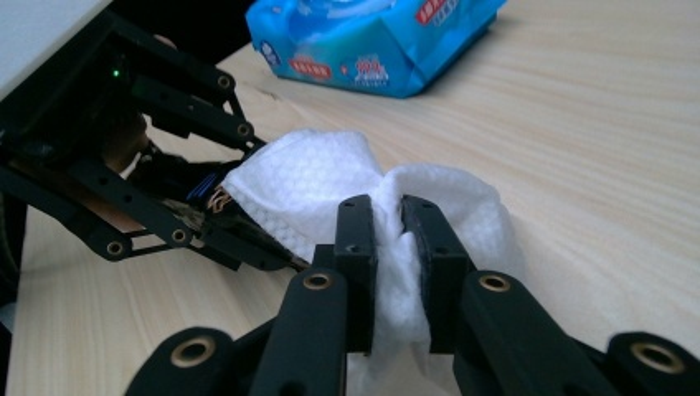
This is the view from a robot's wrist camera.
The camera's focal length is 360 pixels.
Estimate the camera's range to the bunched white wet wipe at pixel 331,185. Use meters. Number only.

0.120

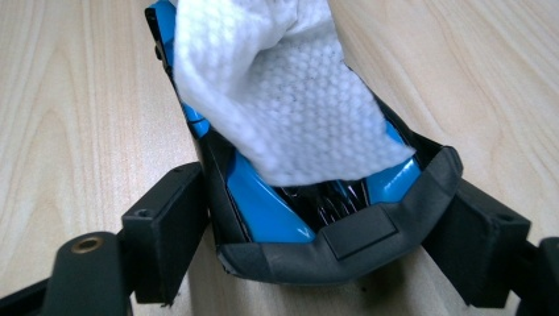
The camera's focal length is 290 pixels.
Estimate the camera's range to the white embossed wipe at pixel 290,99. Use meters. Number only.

0.078

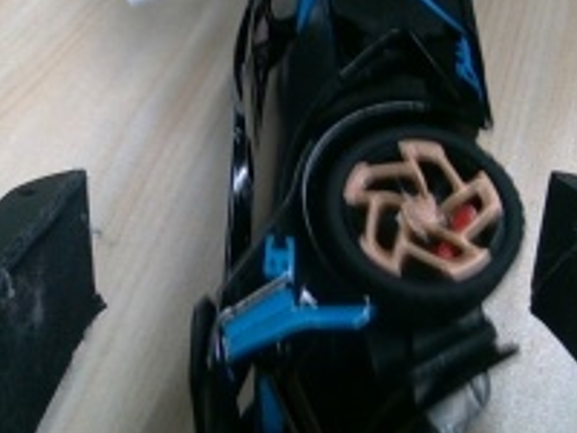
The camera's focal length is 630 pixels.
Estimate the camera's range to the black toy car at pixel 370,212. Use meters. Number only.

0.077

